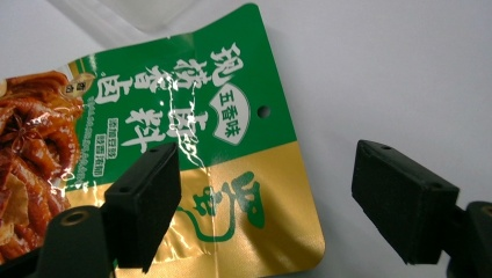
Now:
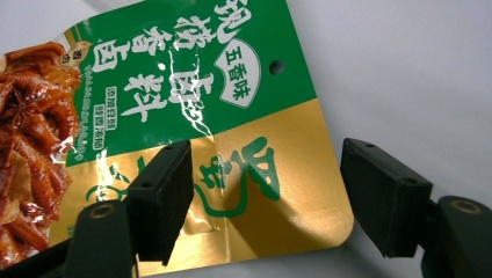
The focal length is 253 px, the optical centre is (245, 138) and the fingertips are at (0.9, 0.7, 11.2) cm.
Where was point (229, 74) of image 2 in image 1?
[222, 114]
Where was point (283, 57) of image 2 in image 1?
[269, 103]
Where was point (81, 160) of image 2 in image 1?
[81, 186]
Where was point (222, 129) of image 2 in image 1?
[214, 162]
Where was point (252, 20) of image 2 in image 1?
[244, 68]
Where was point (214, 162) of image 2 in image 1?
[206, 192]
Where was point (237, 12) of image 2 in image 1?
[231, 60]
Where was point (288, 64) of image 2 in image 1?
[273, 109]
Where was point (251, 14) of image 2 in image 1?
[243, 63]
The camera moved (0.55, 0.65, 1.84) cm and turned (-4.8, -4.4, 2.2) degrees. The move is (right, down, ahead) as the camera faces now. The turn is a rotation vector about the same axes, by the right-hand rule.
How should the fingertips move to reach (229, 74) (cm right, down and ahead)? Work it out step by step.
Match in image 1: (222, 114)
Lens distortion: small
Corrected for the turn = (222, 114) rotated by (4.8, 4.4, -2.2) degrees = (240, 93)
Shift in y = 93 - 74 = 19 px
Pixels from centre = 93 - 138 = -45 px
Depth = (focal length * move down - pixels from centre * move ahead) / shift = (253 * 0.65 - (-45) * 1.84) / 19 = (164.45 - (-82.8)) / 19 = 247.25 / 19 = 13.0 cm
Right of the camera = (x - centre x) * depth / focal length = (229 - 245) * 13.0 / 253 = -0.8 cm
Down from the camera = (y - centre y) * depth / focal length = (74 - 138) * 13.0 / 253 = -3.3 cm
Offset = (right, down, depth) - fingertips = (-0.8, -3.3, 13.0) - (0.9, 0.7, 11.2) = (-1.7, -4.0, 1.8) cm
Is that point where the fingertips would close? no
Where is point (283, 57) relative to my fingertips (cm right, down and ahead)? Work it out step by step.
Match in image 1: (269, 103)
Lens distortion: small
Corrected for the turn = (269, 103) rotated by (4.8, 4.4, -2.2) degrees = (288, 79)
Shift in y = 79 - 57 = 22 px
Pixels from centre = 79 - 138 = -59 px
Depth = (focal length * move down - pixels from centre * move ahead) / shift = (253 * 0.65 - (-59) * 1.84) / 22 = (164.45 - (-108.56)) / 22 = 273.01 / 22 = 12.4 cm
Right of the camera = (x - centre x) * depth / focal length = (283 - 245) * 12.4 / 253 = 1.9 cm
Down from the camera = (y - centre y) * depth / focal length = (57 - 138) * 12.4 / 253 = -4.0 cm
Offset = (right, down, depth) - fingertips = (1.9, -4.0, 12.4) - (0.9, 0.7, 11.2) = (1.0, -4.7, 1.2) cm
Is that point where the fingertips would close? no
